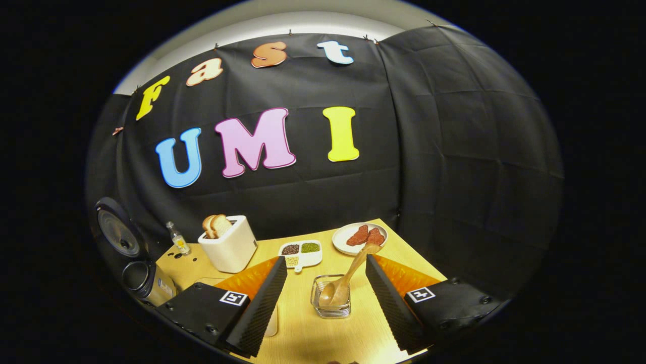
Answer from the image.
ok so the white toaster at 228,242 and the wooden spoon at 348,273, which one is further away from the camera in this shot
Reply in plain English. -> The white toaster is further away.
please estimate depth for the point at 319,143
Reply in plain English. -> It's roughly 0.746 m from the lens.
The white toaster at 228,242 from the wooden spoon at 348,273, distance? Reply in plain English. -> 0.384 m
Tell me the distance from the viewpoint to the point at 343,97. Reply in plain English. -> About 0.738 m from the camera.
